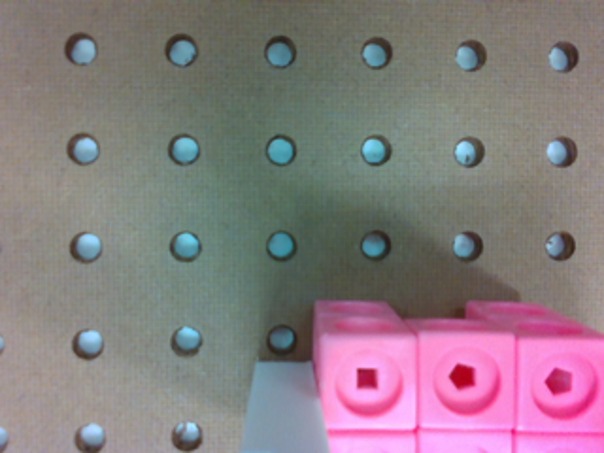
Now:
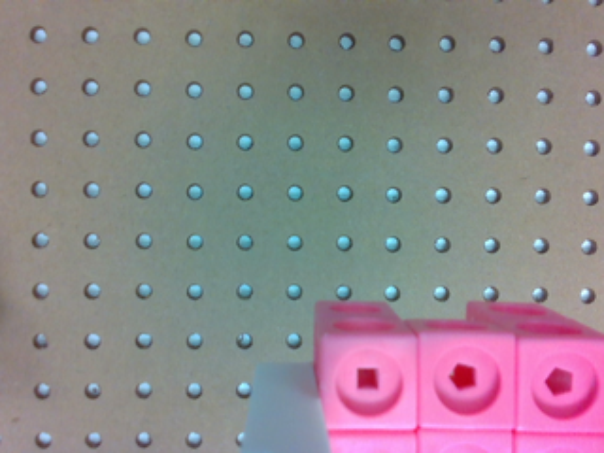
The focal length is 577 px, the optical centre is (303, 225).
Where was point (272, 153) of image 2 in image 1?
[236, 74]
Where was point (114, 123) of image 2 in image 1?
out of view
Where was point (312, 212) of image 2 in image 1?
[314, 187]
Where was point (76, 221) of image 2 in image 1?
out of view
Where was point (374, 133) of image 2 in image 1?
[432, 33]
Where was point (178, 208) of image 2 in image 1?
[52, 182]
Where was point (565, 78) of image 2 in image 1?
out of view
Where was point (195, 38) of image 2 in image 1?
out of view
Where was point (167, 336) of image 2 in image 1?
[36, 431]
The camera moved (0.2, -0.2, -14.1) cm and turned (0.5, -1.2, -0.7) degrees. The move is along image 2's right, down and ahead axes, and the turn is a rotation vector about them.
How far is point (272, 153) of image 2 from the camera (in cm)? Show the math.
Match in image 1: (236, 74)
Lens distortion: small
Corrected for the turn = (236, 74) rotated by (-0.5, 1.2, 0.7) degrees = (250, 79)
Parallax in y = 79 − 153 = -74 px
Pixels from centre = 79 − 225 = -146 px
Depth = (focal length × move down − pixels from centre × move ahead) ÷ parallax = (577 × (-0.2) − (-146) × (-14.1)) ÷ (-74) = (-115.4 − 2058.6) ÷ (-74) = -2174 ÷ (-74) = 29.4 cm
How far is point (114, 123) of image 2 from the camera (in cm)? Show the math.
Match in image 1: out of view, so can't triangulate
Depth ≈ 29.0 cm
